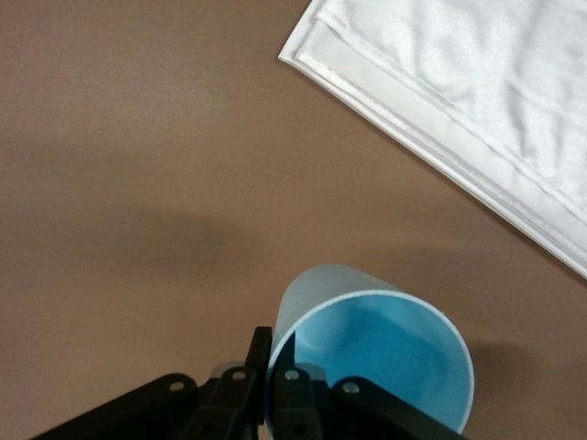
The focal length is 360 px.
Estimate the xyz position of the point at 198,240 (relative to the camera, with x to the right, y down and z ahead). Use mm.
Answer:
(-90, 15, 327)

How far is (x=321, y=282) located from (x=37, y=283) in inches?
11.97

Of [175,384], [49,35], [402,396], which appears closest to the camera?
[175,384]

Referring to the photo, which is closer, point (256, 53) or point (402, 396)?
point (402, 396)

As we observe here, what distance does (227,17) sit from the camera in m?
0.300

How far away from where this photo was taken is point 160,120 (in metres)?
0.310

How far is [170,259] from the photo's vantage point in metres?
0.330

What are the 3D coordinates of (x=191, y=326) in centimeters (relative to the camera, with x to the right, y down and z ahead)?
(-10.1, 9.9, 34.0)

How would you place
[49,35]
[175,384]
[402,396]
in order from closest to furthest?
[175,384], [402,396], [49,35]

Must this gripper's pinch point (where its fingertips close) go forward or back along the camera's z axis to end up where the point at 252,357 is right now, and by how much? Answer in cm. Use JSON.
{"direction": "back", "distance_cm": 3.1}

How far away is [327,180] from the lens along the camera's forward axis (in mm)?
327

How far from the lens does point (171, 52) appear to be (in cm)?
30.2

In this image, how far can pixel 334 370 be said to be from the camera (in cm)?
20.2

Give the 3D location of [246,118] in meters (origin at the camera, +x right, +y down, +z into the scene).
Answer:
(-0.044, -0.093, 0.314)

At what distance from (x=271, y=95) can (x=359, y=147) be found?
91mm

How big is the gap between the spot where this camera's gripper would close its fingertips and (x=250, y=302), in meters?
0.179

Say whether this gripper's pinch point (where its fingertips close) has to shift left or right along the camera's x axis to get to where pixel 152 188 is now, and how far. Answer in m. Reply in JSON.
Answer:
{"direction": "left", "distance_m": 0.119}

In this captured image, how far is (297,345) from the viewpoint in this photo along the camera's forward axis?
0.211 metres

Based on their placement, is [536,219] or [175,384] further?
[536,219]

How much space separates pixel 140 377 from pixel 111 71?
0.283 metres

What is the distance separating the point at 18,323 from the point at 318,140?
32.9 cm

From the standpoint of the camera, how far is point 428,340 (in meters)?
0.170

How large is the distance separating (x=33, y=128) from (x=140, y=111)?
3.70 inches

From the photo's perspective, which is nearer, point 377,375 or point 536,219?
point 377,375

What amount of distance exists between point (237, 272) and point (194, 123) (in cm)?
14.0

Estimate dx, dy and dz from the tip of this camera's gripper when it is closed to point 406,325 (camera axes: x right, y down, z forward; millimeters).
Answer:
(69, -8, 24)

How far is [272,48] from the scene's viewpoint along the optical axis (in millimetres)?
305
